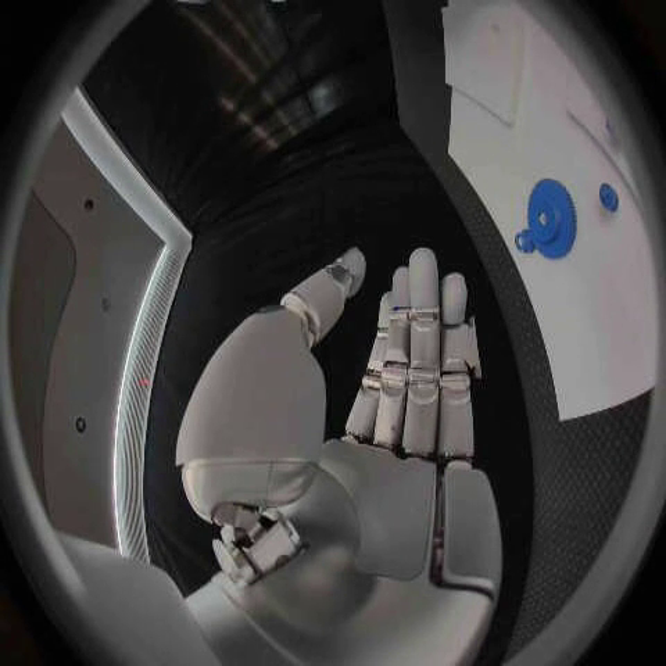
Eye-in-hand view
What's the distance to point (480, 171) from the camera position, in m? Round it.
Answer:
About 0.18 metres from the camera.
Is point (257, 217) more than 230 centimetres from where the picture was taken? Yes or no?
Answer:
No.
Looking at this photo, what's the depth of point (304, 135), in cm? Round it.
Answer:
About 96 centimetres from the camera.
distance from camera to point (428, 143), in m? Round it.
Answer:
The camera is 0.32 metres from point (428, 143).
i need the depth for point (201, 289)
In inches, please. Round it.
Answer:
I'd say 43 inches.
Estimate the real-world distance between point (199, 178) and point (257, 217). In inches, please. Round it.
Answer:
It's about 23 inches.
